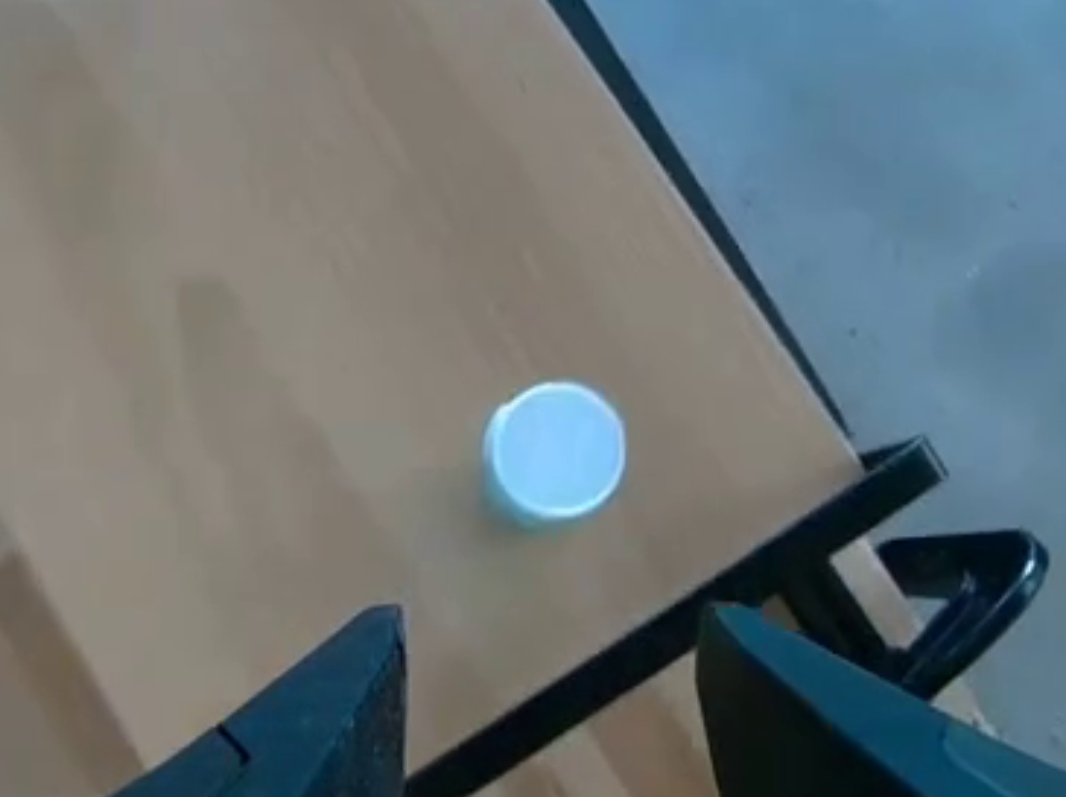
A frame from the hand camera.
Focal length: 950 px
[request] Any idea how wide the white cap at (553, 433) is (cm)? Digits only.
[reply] 2.7
